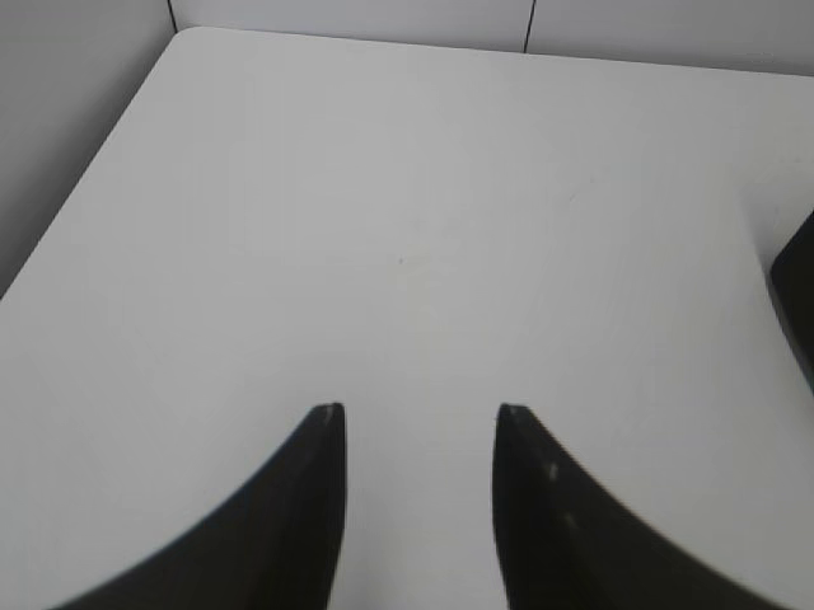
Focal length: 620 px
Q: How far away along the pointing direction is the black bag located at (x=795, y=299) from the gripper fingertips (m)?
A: 0.274
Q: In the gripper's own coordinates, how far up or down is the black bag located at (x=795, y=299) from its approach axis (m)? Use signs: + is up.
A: -0.075
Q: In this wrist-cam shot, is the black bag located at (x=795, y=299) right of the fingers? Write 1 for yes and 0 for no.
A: 1
